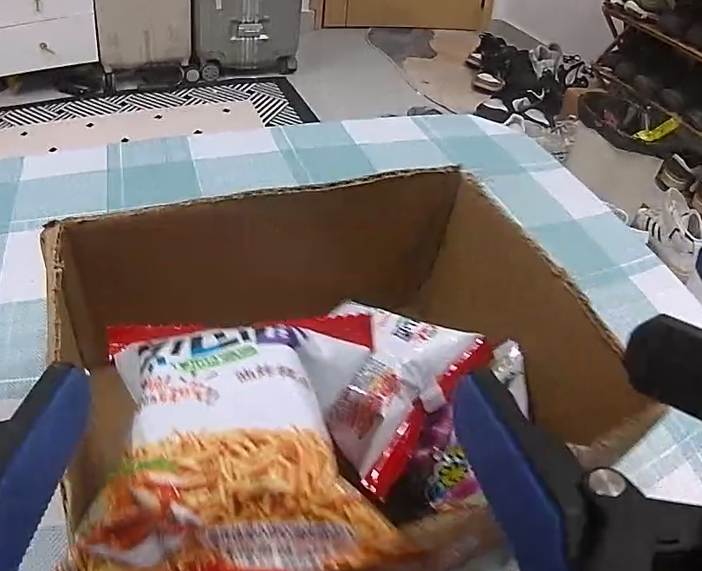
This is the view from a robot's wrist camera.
Question: The spot at <265, 197> and the spot at <685, 82>: which of them is farther from the lens? Tell me briefly.
Answer: The spot at <685, 82> is the farther one.

Question: Tell me by how much the spot at <565, 122> is farther from the camera than the spot at <608, 251>. Tell me briefly.
Answer: My estimate is 103.7 centimeters.

Question: What's the distance to the spot at <63, 114> from the camera position? Tell me briefly.
Answer: Maybe 135.6 centimeters.

Question: What distance separates the spot at <612, 539> from the camera? Tell me briefly.
Answer: Depth: 6.4 centimeters.

Question: What's the z-distance of the spot at <512, 194> from the camera? Tell me briefly.
Answer: Close to 46.0 centimeters.

Question: How far from the spot at <63, 114> is the spot at <608, 251>? Tell me briefly.
Answer: 149.1 centimeters

Question: What's the straight distance from the spot at <512, 194> over to the spot at <685, 82>? Tell me briefly.
Answer: Approximately 148.0 centimeters.

